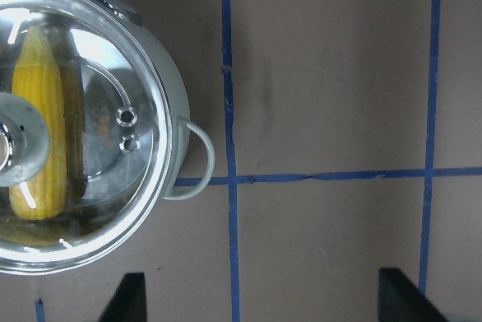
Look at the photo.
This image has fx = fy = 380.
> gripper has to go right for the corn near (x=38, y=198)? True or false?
False.
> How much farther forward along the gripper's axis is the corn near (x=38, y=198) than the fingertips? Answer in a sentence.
Measured along the approach axis, the fingertips are short of the corn near (x=38, y=198) by 20.0 cm.
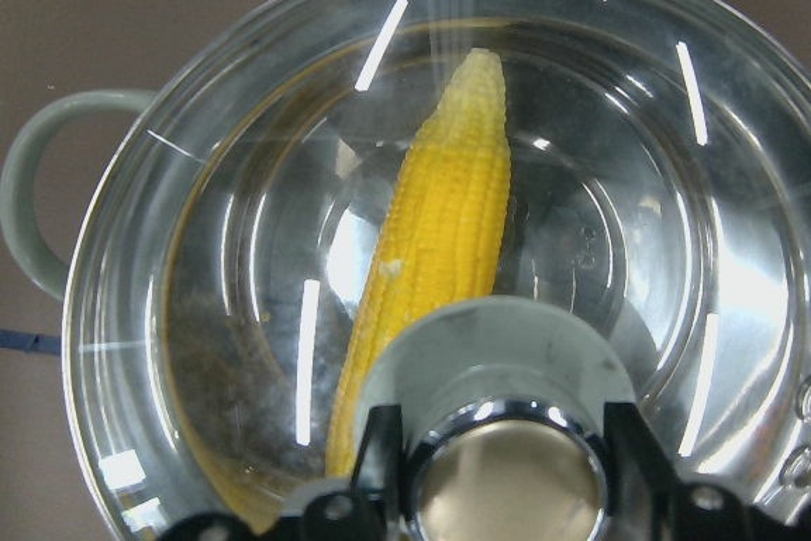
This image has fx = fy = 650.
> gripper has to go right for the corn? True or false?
False.
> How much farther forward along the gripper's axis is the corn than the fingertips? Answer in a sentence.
Measured along the approach axis, the fingertips are short of the corn by 7.6 cm.
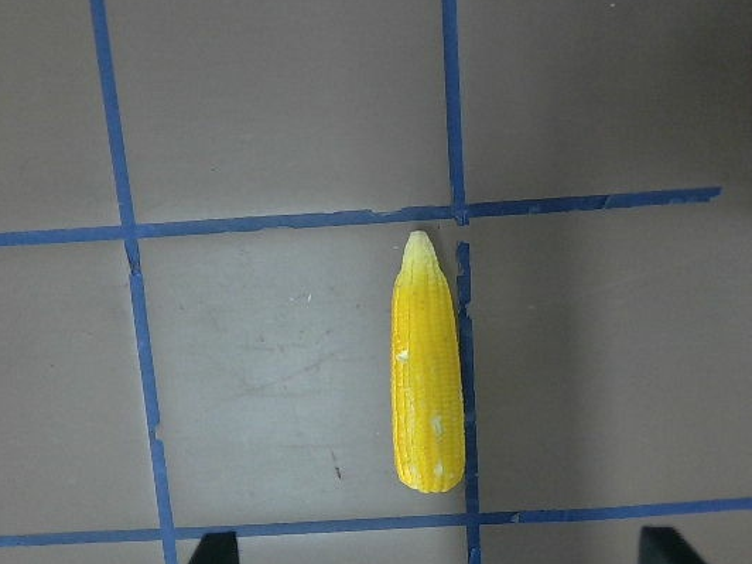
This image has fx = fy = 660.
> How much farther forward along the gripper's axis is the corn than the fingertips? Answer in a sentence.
Measured along the approach axis, the fingertips are short of the corn by 28.1 cm.
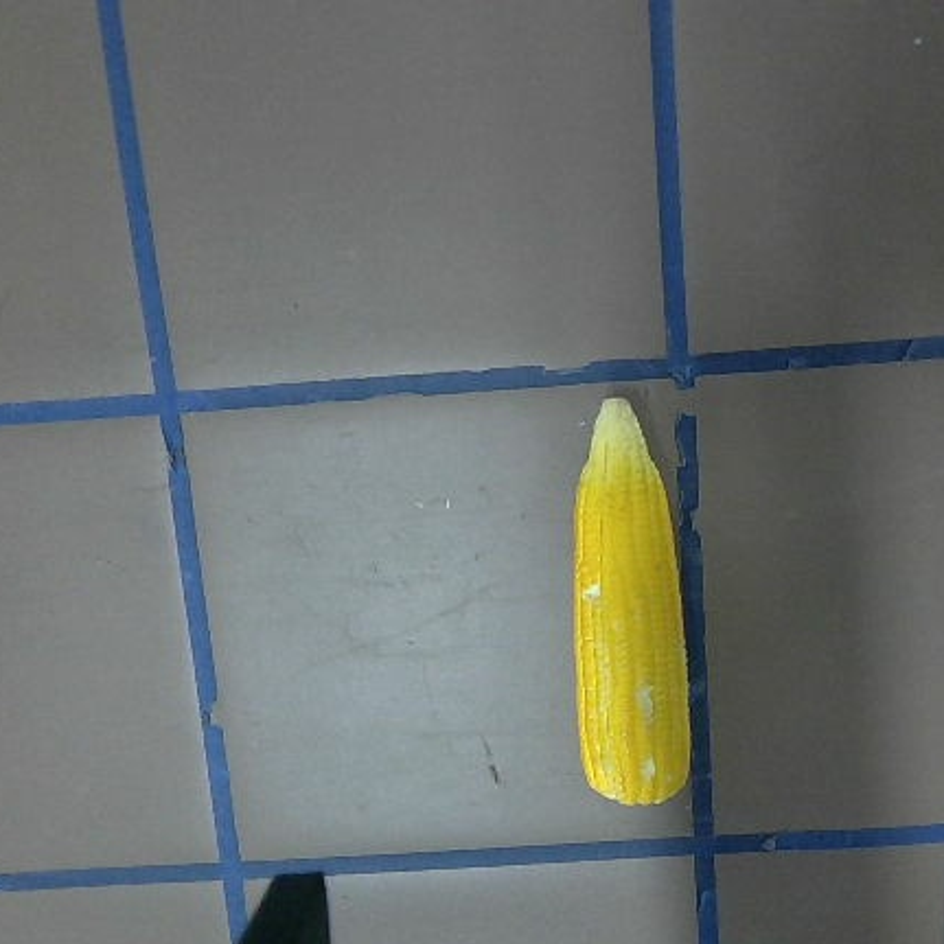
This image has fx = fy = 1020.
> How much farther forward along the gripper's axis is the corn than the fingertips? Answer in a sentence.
Measured along the approach axis, the fingertips are short of the corn by 27.9 cm.
